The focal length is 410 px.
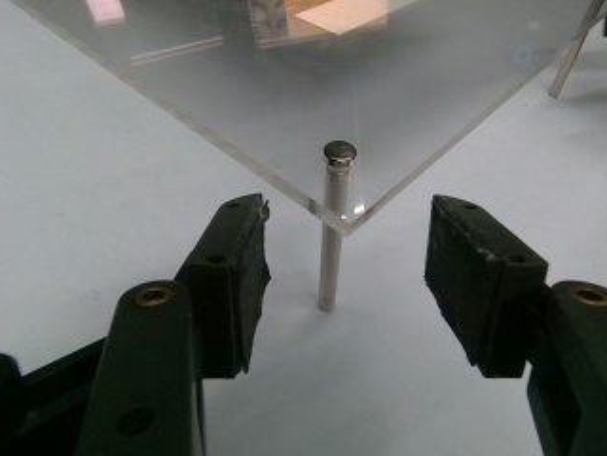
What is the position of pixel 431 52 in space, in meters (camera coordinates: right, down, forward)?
(0.082, -0.112, 0.258)

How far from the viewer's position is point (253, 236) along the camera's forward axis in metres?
0.09

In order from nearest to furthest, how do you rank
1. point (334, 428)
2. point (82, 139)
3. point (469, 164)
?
point (334, 428) → point (82, 139) → point (469, 164)

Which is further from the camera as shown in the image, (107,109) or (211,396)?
(107,109)

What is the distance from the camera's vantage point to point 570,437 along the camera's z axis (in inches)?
2.41

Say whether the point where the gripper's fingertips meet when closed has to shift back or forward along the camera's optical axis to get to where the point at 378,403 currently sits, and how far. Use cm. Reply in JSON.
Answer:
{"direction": "forward", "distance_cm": 2.4}

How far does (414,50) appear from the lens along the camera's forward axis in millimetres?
256

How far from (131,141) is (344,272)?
10.6 centimetres

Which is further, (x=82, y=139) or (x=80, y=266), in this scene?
(x=82, y=139)

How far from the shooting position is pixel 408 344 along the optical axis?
5.70 inches

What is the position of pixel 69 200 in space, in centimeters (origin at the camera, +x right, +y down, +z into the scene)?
(-8.8, -1.0, 15.7)

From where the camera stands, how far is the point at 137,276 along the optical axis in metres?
0.14

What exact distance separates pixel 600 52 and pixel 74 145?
35.7 centimetres

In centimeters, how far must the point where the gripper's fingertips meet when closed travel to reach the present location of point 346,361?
5.9

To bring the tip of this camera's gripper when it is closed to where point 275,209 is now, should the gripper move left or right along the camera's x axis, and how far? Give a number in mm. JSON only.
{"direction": "left", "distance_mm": 20}

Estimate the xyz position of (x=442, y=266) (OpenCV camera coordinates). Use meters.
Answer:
(0.033, 0.009, 0.095)

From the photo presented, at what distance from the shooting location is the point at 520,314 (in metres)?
0.07

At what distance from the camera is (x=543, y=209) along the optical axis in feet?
0.64

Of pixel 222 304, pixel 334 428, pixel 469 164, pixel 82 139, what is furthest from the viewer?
pixel 469 164

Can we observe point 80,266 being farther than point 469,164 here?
No

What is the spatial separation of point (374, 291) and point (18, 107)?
6.63 inches

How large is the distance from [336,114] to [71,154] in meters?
0.12

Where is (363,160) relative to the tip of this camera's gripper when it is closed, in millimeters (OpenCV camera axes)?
(19, -27, 86)

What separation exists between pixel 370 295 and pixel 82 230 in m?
0.11

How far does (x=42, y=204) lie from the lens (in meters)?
0.15

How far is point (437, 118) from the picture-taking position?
22.0cm

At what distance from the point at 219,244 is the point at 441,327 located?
0.337 feet
